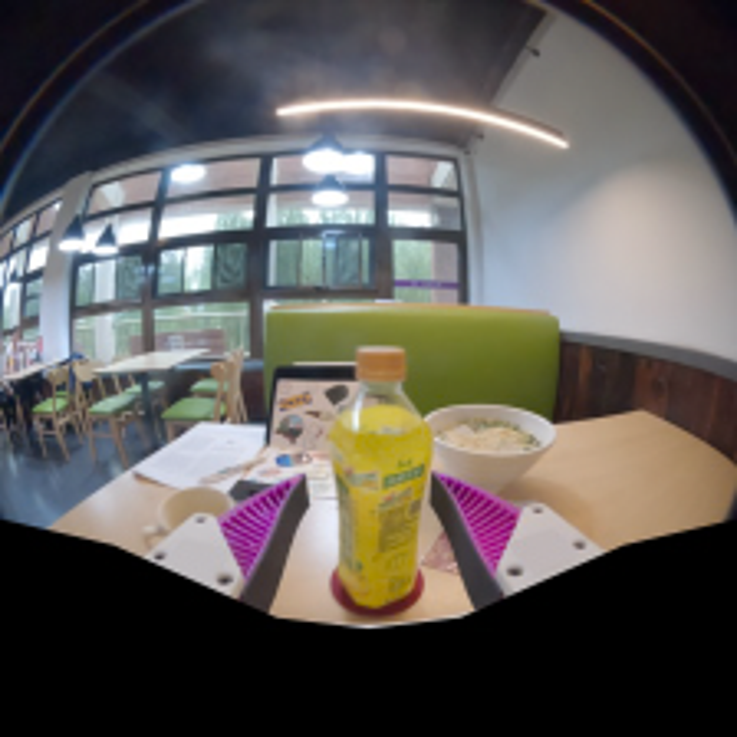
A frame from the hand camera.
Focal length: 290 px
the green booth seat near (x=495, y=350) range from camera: 43 inches
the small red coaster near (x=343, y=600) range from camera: 7 inches
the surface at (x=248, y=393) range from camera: 100 inches
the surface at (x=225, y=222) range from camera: 93 inches
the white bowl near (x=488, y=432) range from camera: 17 inches
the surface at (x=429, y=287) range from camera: 103 inches
